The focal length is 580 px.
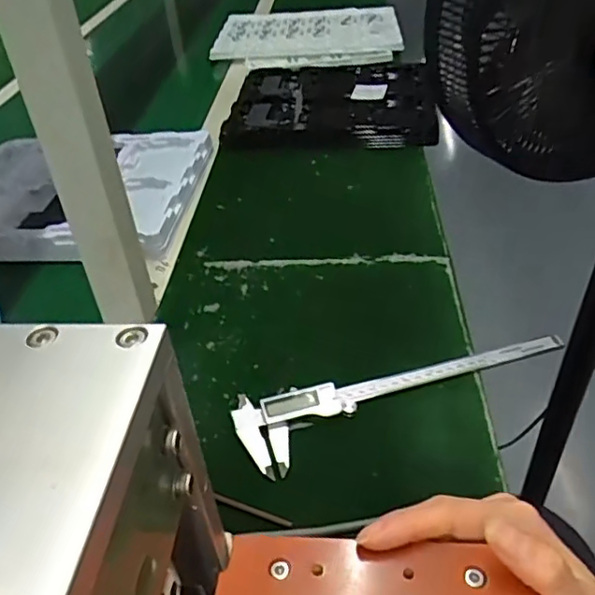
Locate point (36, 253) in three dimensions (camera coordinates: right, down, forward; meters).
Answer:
(-0.291, -0.048, 0.651)

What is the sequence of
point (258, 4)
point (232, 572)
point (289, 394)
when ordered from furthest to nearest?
point (258, 4)
point (289, 394)
point (232, 572)

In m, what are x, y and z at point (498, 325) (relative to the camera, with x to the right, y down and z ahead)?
(0.357, 0.049, 1.042)

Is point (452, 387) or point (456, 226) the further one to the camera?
point (456, 226)

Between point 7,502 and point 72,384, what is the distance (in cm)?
3.7

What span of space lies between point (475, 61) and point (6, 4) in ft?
2.007

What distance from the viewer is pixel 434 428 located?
449 mm

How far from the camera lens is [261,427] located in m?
0.449

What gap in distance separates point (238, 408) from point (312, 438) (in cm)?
6.5

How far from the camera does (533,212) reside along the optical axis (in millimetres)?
882

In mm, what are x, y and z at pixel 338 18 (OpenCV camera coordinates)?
(86, -594, 1243)

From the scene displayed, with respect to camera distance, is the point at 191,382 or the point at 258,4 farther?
the point at 258,4

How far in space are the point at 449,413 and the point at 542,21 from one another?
1.407 feet

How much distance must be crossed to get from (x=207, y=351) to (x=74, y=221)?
0.158 metres

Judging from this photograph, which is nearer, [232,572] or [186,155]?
[232,572]

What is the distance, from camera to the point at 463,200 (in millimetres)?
874

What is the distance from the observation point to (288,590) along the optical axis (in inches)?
9.95

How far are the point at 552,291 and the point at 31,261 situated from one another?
31.40 inches

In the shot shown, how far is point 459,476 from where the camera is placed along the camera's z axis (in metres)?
0.420

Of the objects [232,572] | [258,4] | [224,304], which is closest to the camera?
[232,572]

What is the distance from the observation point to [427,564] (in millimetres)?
257

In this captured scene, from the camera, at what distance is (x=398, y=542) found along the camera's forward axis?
26.0cm

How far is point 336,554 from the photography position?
0.862 ft
